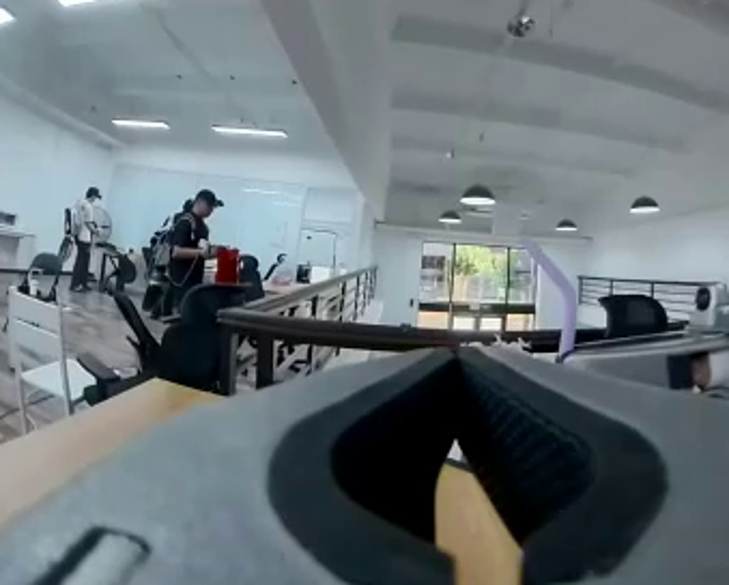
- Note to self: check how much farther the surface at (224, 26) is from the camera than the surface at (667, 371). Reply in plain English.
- Estimated 9.5 ft.
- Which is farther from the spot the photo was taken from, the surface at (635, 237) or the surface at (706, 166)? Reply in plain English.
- The surface at (635, 237) is the farther one.
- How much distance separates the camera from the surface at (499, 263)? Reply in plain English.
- Around 20.6 ft.
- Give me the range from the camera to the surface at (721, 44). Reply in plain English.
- Roughly 4.8 ft from the viewpoint.
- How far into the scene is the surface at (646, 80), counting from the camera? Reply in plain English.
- The surface at (646, 80) sits about 8.3 ft away.
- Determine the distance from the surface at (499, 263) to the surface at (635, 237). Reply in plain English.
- Around 10.1 ft, point to point.
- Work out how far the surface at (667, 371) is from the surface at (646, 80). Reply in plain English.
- About 16.3 ft apart.
